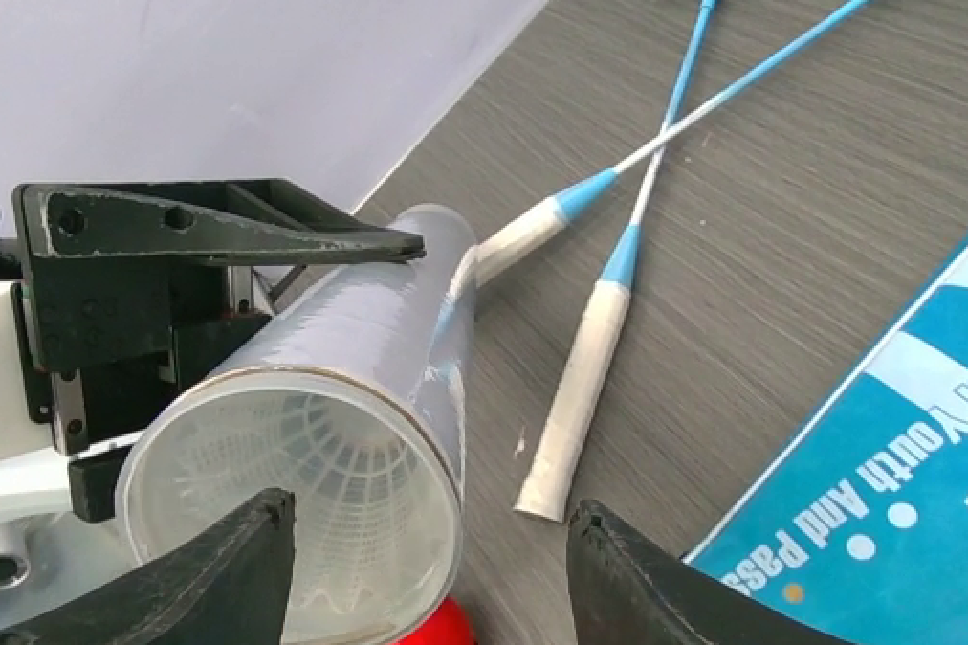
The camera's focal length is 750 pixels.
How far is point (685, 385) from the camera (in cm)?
45.1
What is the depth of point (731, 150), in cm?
49.4
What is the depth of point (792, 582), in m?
0.358
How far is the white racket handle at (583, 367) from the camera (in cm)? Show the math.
Real span ≈ 15.8 cm
Opposite edges: (538, 515), (610, 281)
Span in pixels = √((610 − 538)² + (515 − 281)²) = 245 px
Distance = focal length × real span ÷ span in pixels = 750 × 15.8 ÷ 245 = 48.4 cm
